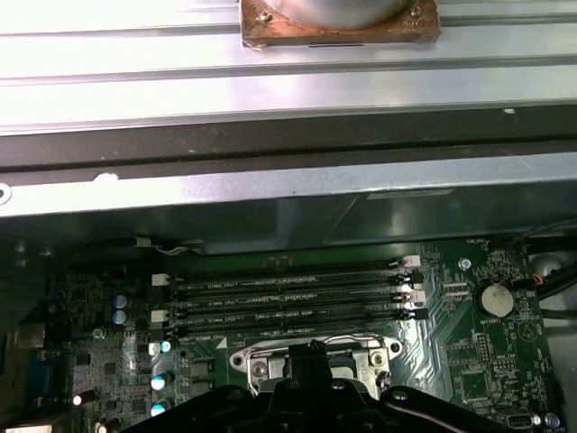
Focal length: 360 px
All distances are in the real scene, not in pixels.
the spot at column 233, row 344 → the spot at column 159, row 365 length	4 cm
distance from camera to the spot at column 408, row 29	28 cm
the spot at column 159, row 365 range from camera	21 cm
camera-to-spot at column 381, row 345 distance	21 cm
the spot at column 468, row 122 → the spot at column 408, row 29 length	24 cm
